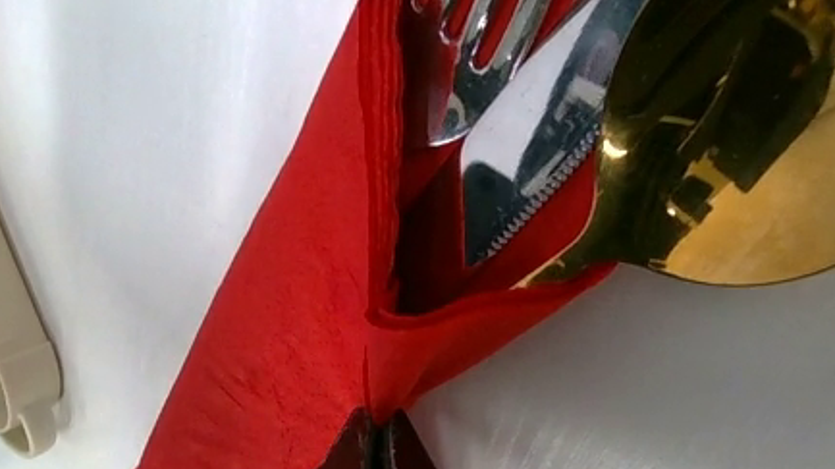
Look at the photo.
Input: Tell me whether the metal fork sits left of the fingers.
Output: Nope.
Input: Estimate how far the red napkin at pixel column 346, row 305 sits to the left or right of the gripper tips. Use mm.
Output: 6 millimetres to the left.
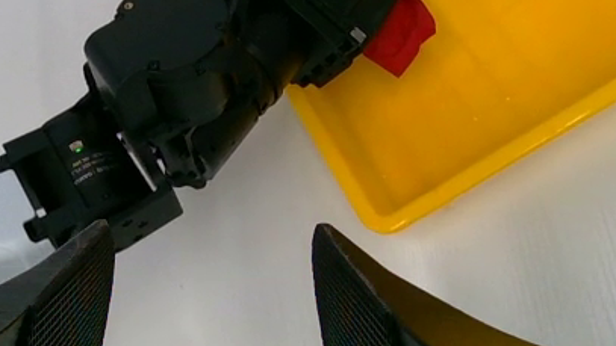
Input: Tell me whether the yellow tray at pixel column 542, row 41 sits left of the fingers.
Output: Nope.
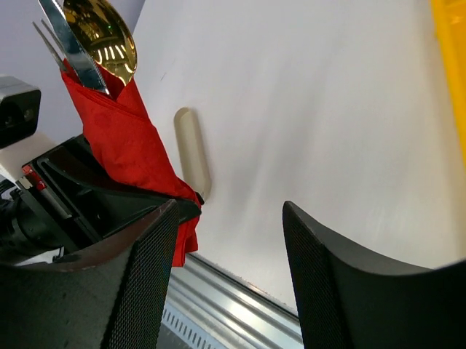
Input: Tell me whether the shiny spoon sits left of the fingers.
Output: Yep.
